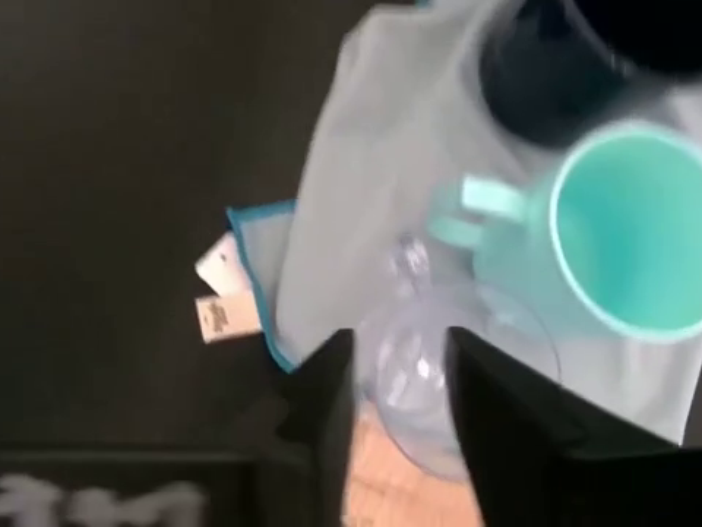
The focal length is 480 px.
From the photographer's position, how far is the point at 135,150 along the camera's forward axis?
0.287 m

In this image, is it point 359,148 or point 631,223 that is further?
point 359,148

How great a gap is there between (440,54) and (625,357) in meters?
0.212

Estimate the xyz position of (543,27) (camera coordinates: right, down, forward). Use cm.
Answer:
(8.9, -10.9, 21.5)

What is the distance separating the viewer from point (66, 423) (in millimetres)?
259

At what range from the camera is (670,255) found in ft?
0.671

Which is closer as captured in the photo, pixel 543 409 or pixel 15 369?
pixel 543 409

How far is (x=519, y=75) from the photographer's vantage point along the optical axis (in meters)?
0.247

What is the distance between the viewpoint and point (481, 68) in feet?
0.917

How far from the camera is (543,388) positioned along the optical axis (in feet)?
0.240

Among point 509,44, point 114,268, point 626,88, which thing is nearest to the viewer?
point 626,88

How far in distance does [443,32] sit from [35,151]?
255mm

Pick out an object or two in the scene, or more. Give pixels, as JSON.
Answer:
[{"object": "small clear cup", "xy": [413, 372]}]

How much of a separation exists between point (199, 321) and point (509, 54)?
0.229 meters

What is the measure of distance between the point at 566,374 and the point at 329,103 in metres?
0.214

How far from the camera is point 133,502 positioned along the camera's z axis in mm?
35

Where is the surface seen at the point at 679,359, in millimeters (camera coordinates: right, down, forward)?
(201, 59, 283)

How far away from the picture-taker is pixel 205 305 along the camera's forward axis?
0.902 ft
